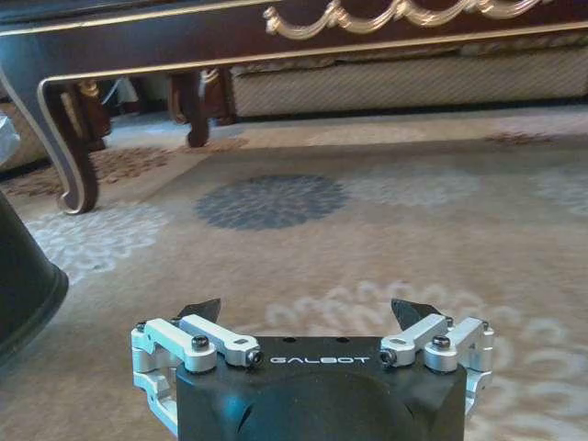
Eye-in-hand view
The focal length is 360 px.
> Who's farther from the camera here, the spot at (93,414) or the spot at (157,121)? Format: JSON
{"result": "spot at (157,121)"}
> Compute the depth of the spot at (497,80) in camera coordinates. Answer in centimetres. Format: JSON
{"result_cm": 161.9}
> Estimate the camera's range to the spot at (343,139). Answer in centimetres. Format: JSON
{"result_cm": 142.5}
